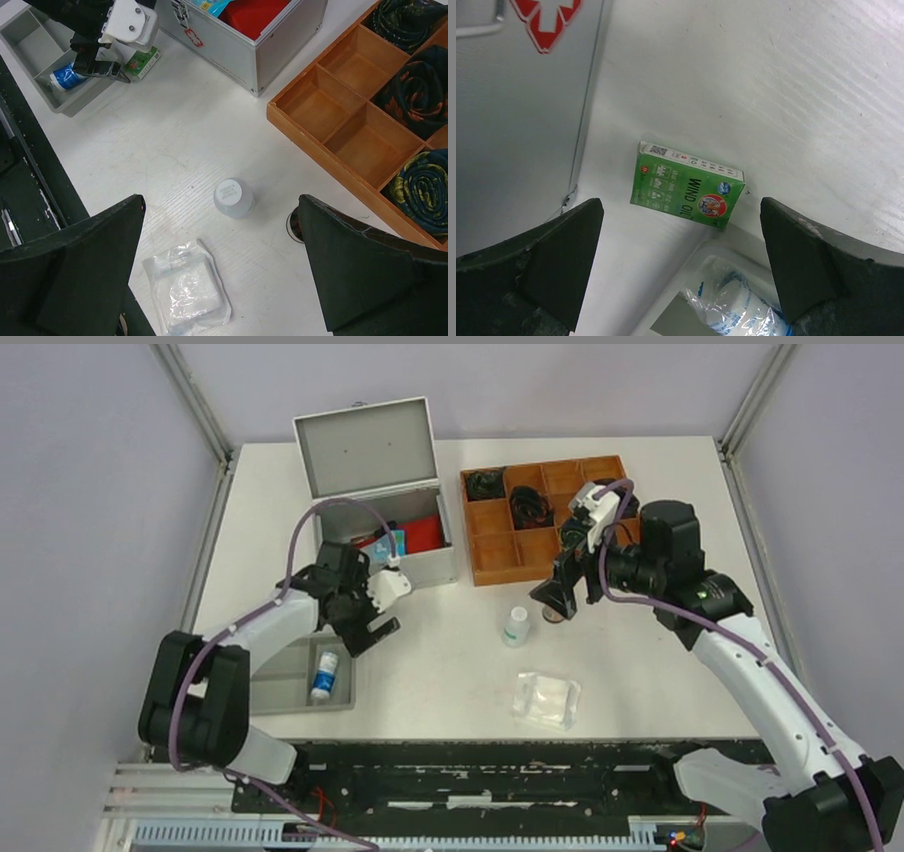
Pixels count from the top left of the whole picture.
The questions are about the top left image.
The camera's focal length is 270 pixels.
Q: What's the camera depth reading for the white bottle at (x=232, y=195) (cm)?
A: The depth of the white bottle at (x=232, y=195) is 28.5 cm.
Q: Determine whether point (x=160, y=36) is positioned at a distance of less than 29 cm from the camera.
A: nope
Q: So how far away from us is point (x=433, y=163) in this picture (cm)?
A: The estimated depth of point (x=433, y=163) from the camera is 31.2 cm.
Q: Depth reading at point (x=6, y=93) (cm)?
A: From the viewpoint of this photo, point (x=6, y=93) is 50.2 cm away.
